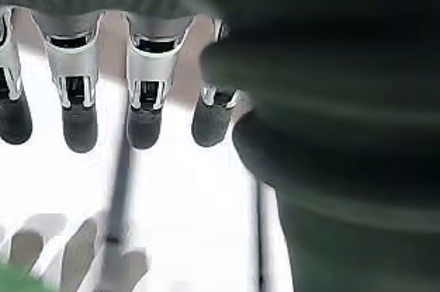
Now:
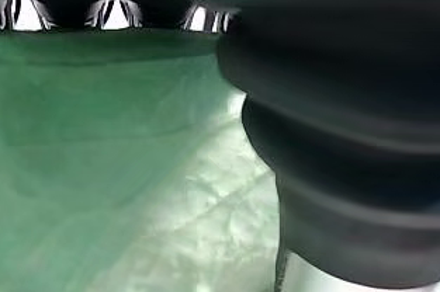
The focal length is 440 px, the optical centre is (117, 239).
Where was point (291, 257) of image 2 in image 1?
on the gripper
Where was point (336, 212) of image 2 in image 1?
on the gripper
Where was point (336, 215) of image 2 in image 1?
on the gripper
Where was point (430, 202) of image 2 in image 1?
on the gripper
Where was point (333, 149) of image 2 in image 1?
on the gripper
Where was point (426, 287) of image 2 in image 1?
on the gripper
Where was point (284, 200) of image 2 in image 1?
on the gripper
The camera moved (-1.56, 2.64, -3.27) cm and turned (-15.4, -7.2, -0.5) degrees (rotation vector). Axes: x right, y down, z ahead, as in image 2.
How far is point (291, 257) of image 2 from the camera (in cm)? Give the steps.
Same point in image 1: it moves with the camera, so can't triangulate
Depth by eye: about 8.7 cm
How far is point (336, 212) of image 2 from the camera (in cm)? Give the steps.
Same point in image 1: it moves with the camera, so can't triangulate
Depth by eye: about 6.9 cm
